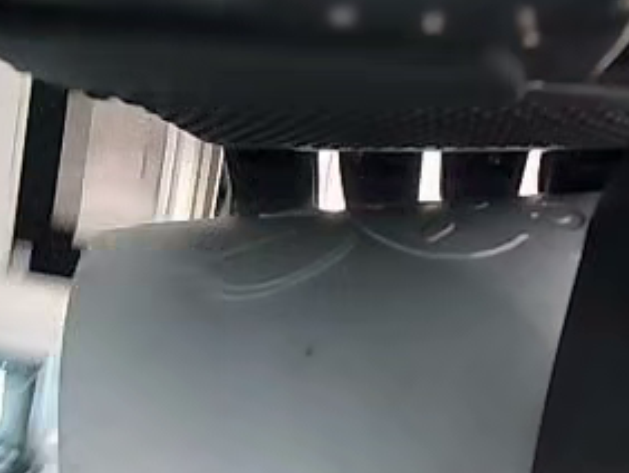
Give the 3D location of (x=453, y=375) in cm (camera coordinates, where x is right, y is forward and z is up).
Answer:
(1.7, 7.8, -1.7)

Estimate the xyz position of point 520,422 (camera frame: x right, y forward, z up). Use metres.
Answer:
(0.025, 0.075, -0.022)

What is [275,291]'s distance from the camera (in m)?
0.088

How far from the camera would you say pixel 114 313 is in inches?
3.55

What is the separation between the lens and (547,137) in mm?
73

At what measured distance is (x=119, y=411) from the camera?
8.4cm

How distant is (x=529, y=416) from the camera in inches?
2.98

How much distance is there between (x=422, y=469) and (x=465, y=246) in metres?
0.030

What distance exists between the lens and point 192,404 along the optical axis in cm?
8.2

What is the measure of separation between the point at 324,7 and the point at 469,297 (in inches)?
1.74

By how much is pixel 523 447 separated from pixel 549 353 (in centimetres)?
1.2

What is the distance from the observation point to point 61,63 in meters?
0.062

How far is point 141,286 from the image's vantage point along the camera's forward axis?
9.2 centimetres

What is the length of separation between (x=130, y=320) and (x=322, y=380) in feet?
0.088

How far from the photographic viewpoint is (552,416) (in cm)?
6.2

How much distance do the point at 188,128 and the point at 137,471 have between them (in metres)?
0.042

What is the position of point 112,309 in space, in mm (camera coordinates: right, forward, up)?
(-26, 91, -10)

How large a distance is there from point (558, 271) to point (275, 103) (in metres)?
0.043
